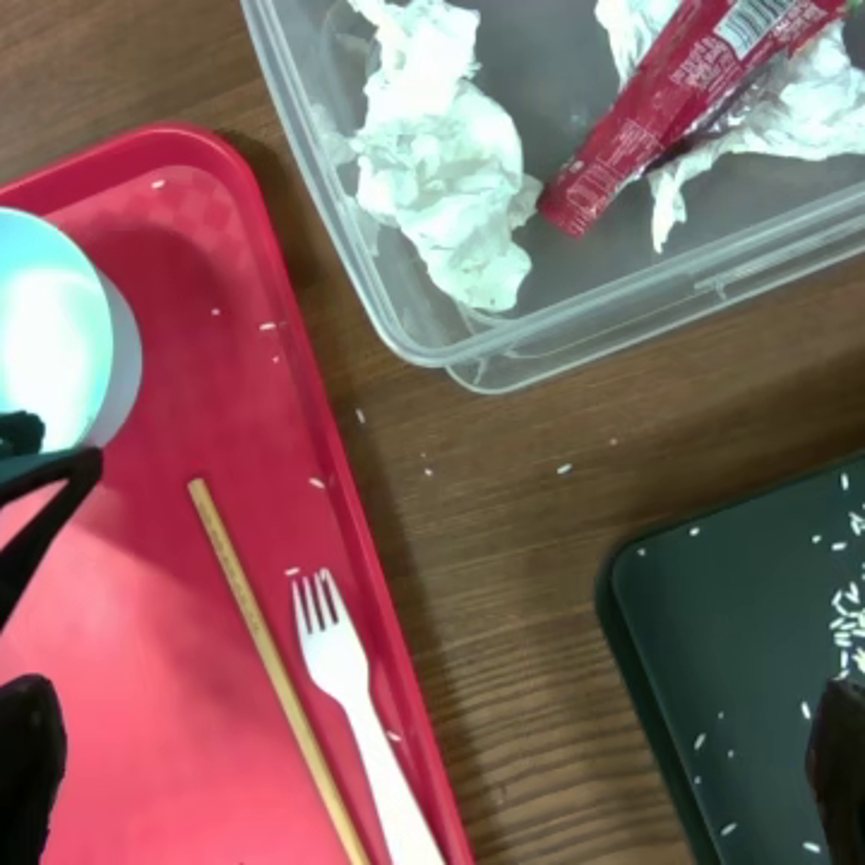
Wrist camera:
how far is the fork in front of gripper along the direction its pointing
Answer:
Around 19.3 cm.
How far ahead along the tool axis is the chopstick from the TCP?
Answer:
Around 23.3 cm.
How far does the chopstick sit to either side of the jaws?
Answer:
Left by 10.7 cm.
Along the approach vector, what's the offset from the TCP to the black tray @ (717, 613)?
Answer:
Around 18.4 cm.
